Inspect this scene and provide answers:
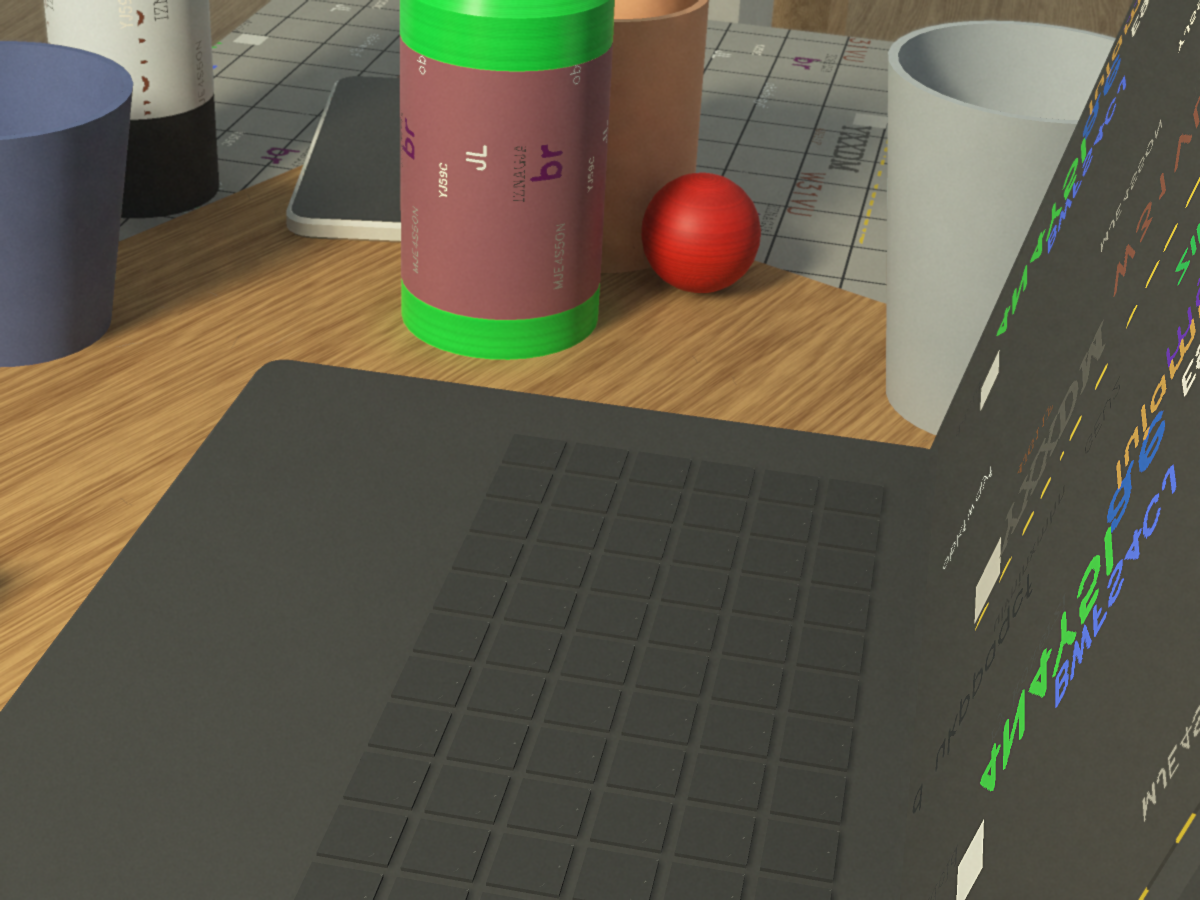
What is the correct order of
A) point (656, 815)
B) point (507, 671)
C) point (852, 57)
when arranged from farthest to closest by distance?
point (852, 57) → point (507, 671) → point (656, 815)

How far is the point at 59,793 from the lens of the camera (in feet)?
1.405

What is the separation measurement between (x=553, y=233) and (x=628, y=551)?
143mm

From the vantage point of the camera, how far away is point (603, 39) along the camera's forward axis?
0.604 meters

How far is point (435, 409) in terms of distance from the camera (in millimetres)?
585

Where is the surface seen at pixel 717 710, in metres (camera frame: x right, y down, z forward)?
(0.029, 0.063, 0.464)

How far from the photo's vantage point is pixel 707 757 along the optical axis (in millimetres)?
448

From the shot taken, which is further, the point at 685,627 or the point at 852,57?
the point at 852,57

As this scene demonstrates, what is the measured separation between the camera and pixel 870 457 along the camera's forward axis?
573 mm

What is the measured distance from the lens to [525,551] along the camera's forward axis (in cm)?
52.1

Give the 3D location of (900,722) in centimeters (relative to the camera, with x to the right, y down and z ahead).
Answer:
(7.3, 6.6, 46.5)

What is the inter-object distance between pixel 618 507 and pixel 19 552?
0.168 meters

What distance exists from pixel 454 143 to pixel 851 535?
18.2 centimetres

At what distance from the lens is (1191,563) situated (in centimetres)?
28.3

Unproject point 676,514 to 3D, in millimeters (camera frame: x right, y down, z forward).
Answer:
(22, 18, 541)

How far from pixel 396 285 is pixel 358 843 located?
0.305m

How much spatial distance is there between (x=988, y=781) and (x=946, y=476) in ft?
0.593

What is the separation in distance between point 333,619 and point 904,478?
178 millimetres

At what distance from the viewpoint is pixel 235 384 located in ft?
2.025

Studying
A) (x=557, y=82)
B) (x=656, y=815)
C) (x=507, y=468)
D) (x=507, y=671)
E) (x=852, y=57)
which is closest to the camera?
(x=656, y=815)

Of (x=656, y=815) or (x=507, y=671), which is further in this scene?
(x=507, y=671)

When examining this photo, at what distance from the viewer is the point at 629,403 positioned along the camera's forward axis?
0.619 meters
